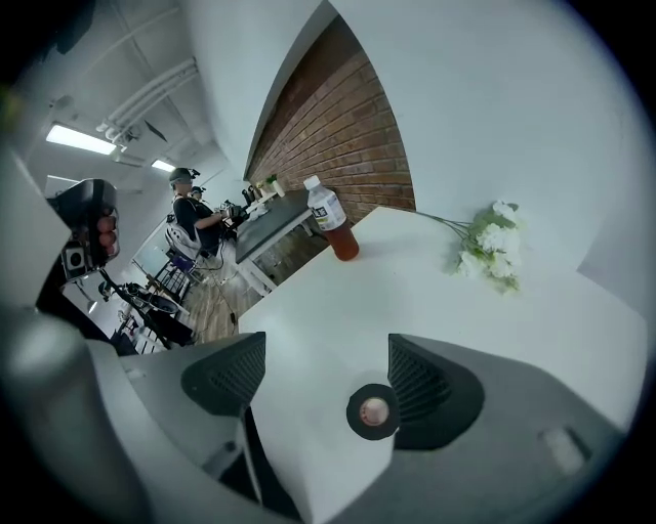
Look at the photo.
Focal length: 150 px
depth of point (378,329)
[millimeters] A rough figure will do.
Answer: 247
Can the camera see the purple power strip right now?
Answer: Nope.
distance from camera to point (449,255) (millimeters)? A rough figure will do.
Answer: 268
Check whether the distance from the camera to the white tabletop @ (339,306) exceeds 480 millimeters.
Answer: Nope.
